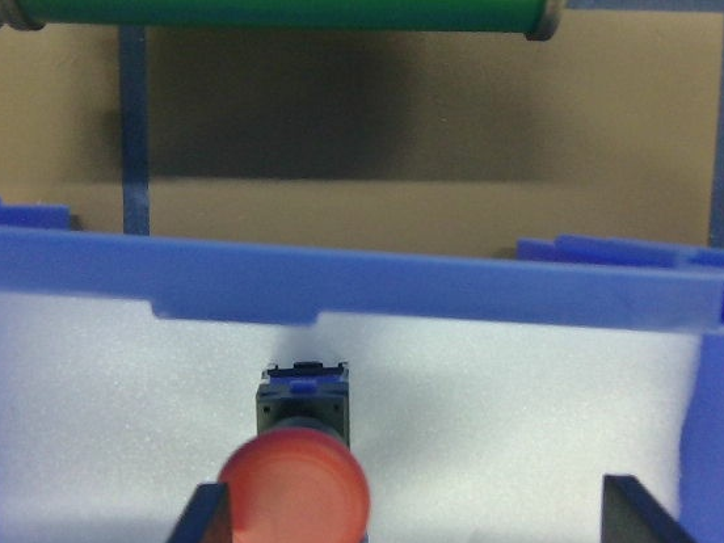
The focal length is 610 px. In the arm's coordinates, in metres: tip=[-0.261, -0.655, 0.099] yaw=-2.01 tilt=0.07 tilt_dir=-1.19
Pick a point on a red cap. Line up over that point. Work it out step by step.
Red cap: at (299, 485)
Where the gripper would land: (386, 403)
Offset right in the image: about -0.030 m
Offset up in the image: about 0.003 m
Image right, in the arm's axes = (cos(yaw), sin(yaw)) = (cos(-2.01), sin(-2.01)) = (-0.425, -0.905)
Image up, in the arm's axes = (-sin(yaw), cos(yaw)) = (0.905, -0.425)
Move = offset right * image right + offset up * image up = -0.030 * (-0.425, -0.905) + 0.003 * (0.905, -0.425) = (0.015, 0.026) m
New position = tip + move = (-0.261, -0.655) + (0.015, 0.026) = (-0.246, -0.629) m
Distance to move = sqrt(0.015^2 + 0.026^2) = 0.030 m
Lined up already (within 0.02 m)? 0.030 >= 0.02, so no
